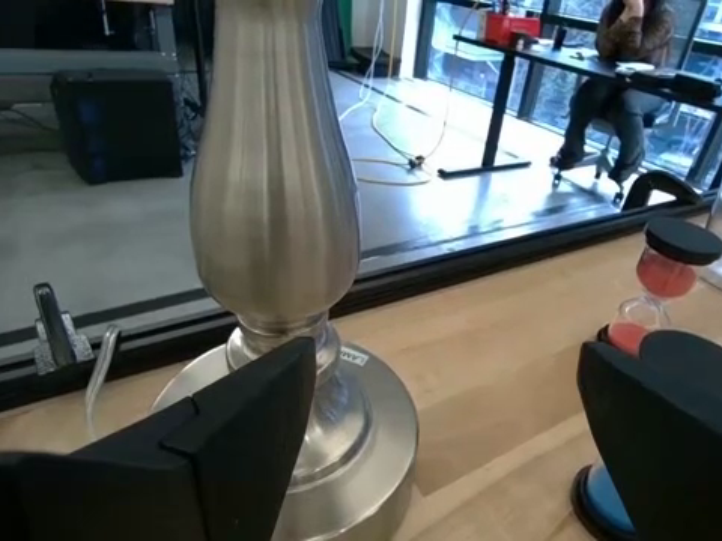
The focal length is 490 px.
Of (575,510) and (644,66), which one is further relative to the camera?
(644,66)

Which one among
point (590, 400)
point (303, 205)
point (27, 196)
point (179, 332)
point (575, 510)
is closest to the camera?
point (590, 400)

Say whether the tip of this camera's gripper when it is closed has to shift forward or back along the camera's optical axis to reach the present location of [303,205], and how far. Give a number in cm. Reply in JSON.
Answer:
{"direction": "forward", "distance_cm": 4.0}

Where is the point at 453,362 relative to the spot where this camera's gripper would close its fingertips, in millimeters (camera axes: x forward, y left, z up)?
(223, -45, -44)

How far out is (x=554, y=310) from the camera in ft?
1.285

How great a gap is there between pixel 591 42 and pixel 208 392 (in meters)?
3.647

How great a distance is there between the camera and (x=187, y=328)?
0.313 metres

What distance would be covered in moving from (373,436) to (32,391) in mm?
195

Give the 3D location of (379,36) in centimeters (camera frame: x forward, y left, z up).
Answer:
(470.4, -19.1, 225.7)

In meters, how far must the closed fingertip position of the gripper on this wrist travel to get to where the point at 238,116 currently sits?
0.089

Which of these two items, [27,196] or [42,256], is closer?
[42,256]

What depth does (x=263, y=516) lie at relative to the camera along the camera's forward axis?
3.19 inches

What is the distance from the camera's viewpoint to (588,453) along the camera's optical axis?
27.2cm

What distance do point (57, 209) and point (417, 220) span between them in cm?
161.0

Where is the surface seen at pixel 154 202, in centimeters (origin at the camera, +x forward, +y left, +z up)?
(233.5, 95.1, 31.7)

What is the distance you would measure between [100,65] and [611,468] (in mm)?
2957

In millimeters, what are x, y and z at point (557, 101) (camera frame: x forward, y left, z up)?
(3560, -1482, 1276)

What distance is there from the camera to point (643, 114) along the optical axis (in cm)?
245.9

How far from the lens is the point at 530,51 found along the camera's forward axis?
2263mm

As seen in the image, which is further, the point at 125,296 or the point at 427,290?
the point at 125,296

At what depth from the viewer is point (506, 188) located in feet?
9.476

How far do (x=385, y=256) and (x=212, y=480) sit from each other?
2066 mm

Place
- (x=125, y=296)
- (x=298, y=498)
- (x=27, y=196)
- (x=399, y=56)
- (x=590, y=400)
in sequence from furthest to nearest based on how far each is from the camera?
1. (x=399, y=56)
2. (x=27, y=196)
3. (x=125, y=296)
4. (x=298, y=498)
5. (x=590, y=400)

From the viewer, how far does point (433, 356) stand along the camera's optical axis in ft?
1.098

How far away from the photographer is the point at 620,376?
0.084m

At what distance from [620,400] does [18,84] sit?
3425 millimetres

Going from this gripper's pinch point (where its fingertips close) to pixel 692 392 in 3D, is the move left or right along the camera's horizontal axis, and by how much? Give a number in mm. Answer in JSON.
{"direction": "right", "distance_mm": 34}
